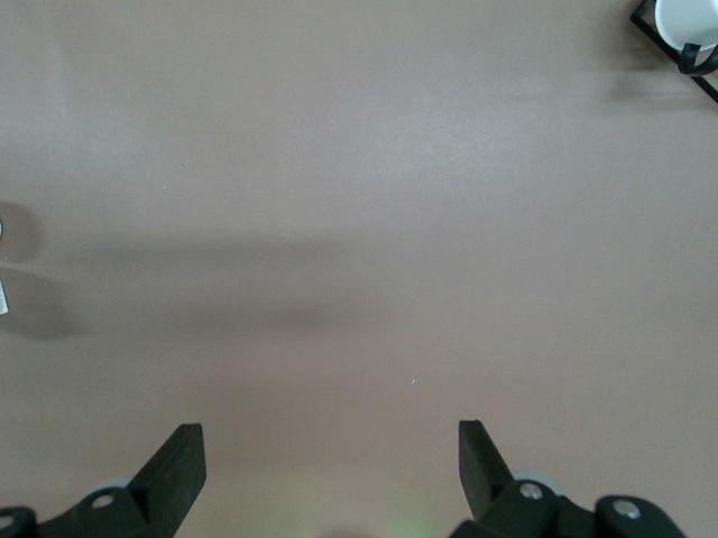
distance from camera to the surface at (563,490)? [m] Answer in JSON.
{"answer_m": 0.657}
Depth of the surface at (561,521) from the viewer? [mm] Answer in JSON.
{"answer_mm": 98}
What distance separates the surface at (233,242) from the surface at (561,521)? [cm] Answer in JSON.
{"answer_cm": 55.0}
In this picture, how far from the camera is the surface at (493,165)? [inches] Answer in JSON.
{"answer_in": 22.2}
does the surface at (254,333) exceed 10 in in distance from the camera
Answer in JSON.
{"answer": true}
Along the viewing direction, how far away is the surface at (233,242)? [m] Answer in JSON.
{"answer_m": 0.592}
